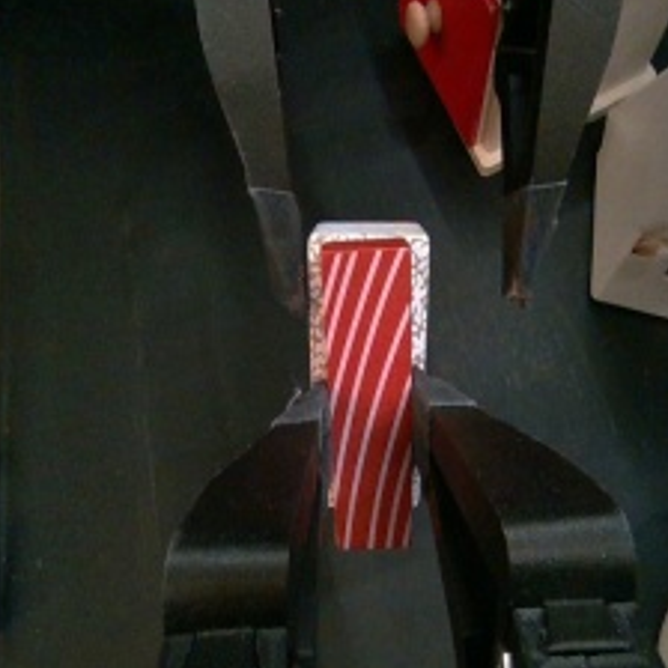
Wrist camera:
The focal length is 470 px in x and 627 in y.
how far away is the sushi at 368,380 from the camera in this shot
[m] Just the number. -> 0.127
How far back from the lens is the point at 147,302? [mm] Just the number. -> 334
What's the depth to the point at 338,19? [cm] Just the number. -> 39.8
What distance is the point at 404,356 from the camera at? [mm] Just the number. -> 125
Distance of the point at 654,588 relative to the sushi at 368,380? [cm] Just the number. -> 21.7
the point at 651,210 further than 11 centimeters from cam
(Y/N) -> Y
